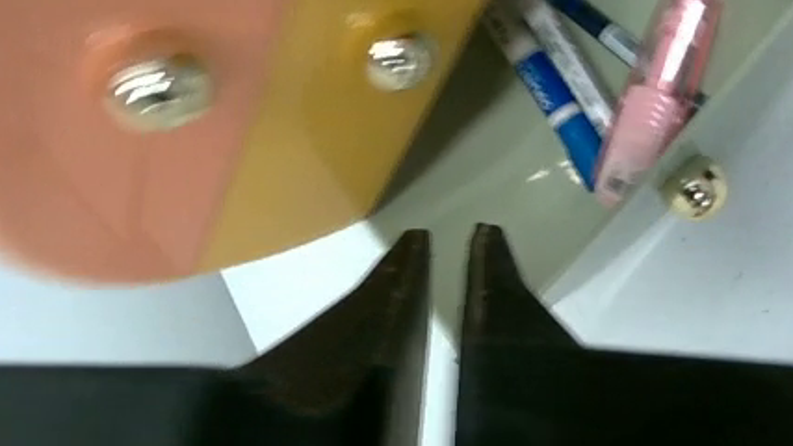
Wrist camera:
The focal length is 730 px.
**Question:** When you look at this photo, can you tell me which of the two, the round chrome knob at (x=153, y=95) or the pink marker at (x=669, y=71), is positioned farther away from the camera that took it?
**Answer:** the pink marker

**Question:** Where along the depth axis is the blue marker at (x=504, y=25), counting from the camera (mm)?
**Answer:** 315 millimetres

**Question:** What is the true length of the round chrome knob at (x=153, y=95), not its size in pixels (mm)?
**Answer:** 23 millimetres

